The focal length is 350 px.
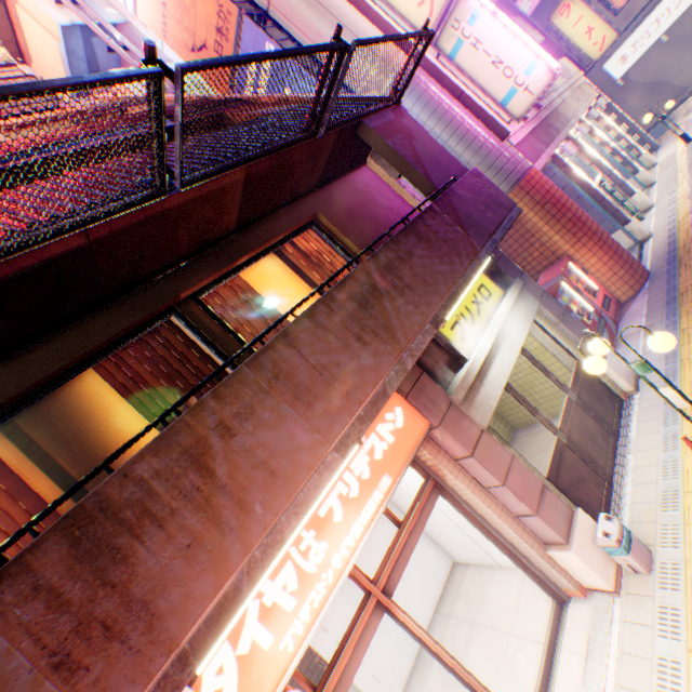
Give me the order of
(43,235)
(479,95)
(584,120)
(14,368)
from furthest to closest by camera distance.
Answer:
(584,120), (479,95), (14,368), (43,235)

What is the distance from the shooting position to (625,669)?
3.96 metres

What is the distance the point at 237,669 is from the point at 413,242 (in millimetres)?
4854

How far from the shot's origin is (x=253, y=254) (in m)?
5.33

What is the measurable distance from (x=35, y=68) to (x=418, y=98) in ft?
52.8

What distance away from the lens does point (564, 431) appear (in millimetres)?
5914

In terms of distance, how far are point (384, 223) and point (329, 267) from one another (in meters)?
1.60

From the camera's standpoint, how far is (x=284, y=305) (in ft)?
19.1

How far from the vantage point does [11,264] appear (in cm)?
280

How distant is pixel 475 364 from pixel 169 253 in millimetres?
4559

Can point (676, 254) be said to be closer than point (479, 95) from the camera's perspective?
Yes

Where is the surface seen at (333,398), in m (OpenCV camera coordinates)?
(-0.11, 0.48, 3.20)

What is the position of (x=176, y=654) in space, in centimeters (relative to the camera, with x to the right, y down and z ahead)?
(-100, 183, 205)

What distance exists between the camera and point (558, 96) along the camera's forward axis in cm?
1441

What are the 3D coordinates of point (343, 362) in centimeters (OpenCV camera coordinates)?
(-3, 17, 341)

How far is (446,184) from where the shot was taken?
5879 millimetres

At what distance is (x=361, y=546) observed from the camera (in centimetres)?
367

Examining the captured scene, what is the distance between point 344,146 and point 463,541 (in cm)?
766

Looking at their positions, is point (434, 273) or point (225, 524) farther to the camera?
point (434, 273)

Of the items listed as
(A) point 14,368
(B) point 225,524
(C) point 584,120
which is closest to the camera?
(B) point 225,524

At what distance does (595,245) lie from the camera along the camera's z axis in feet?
31.6

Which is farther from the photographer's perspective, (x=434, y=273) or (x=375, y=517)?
(x=434, y=273)

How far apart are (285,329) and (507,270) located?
221 inches
